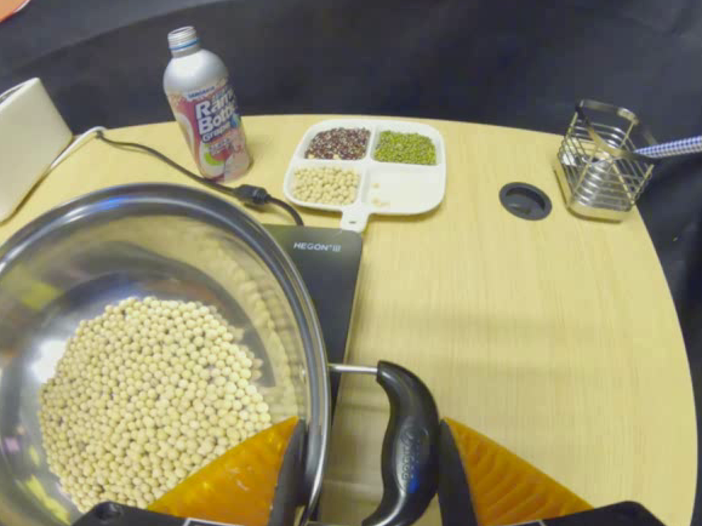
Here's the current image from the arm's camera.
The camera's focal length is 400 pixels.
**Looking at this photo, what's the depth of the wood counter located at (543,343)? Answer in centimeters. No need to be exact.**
That's 26 cm.

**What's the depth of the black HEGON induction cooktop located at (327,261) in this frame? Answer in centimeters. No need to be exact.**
26 cm.

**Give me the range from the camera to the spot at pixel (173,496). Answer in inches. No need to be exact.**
Roughly 3 in.

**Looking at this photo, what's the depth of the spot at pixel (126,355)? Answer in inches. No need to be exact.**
Somewhere near 9 in.

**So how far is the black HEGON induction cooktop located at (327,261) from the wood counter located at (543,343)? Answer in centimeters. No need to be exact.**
17 cm

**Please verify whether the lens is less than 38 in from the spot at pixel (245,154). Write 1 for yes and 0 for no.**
1

